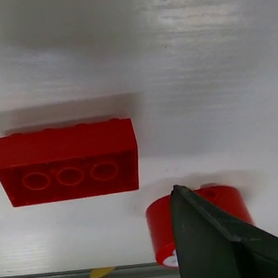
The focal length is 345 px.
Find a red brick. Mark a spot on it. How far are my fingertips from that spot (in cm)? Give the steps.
Where the fingertips would meet: at (74, 191), depth ≈ 14.9 cm
Red brick: at (68, 162), depth ≈ 15.5 cm
Forward = object depth − fingertip depth = 15.5 − 14.9 = 0.6 cm
Right of the fingertips ≈ -0.3 cm
Down from the fingertips ≈ -1.2 cm
Distance = √(forward² + right² + down²) = √(0.6² + (-0.3)² + (-1.2)²) = 1.4 cm
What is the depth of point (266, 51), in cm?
14.4
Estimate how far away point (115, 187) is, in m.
0.168
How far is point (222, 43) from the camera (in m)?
0.139
